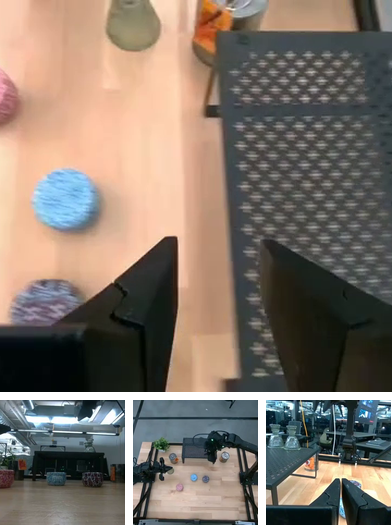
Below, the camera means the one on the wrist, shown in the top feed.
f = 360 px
need to line the fingers up with the blue patterned round tin near (66, 198), which way, left or right?
left
side-to-side offset of the purple patterned round tin near (47, 301) from fingertips
I need it in inches. Just the number. Use signs: + is right.
-5.7
How much reach is still needed along the approach axis to get level with the purple patterned round tin near (47, 301) in inches? Just the number.
6.9
How far is the purple patterned round tin near (47, 301) from the tool's pointing line, up or down, in the wrist camera image in inches? Just the number. Count up as positive.
-6.0
Along the gripper's pointing direction, would the blue patterned round tin near (66, 198) lie beyond a 20 in advance? Reply YES or NO.
NO
